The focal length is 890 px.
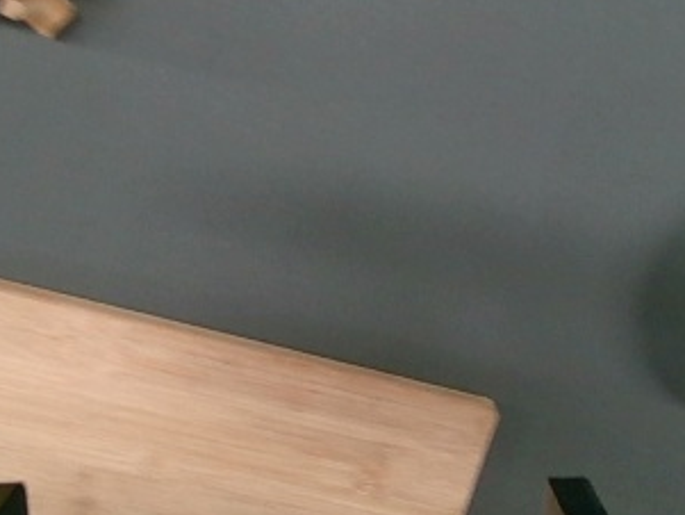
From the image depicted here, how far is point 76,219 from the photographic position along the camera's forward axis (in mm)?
479

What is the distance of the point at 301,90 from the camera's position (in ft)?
1.519

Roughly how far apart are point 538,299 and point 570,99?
11.4cm

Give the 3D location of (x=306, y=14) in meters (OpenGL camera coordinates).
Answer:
(-0.019, 0.126, -0.451)

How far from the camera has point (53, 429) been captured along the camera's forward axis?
0.501m

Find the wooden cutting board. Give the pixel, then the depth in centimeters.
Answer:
(178,479), 51.2 centimeters

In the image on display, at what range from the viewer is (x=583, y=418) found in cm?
52.4

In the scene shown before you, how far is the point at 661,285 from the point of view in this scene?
50.2 cm

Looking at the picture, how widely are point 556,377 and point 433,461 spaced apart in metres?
0.086

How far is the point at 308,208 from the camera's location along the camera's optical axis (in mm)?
482

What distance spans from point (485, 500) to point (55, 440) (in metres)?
0.253

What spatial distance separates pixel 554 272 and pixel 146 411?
0.241 metres

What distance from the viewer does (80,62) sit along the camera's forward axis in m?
0.454

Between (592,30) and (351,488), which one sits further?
(351,488)

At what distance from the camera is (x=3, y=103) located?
45.9cm

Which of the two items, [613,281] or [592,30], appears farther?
[613,281]

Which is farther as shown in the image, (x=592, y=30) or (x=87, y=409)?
(x=87, y=409)

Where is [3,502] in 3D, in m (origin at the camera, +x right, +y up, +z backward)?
(-0.054, -0.039, -0.143)
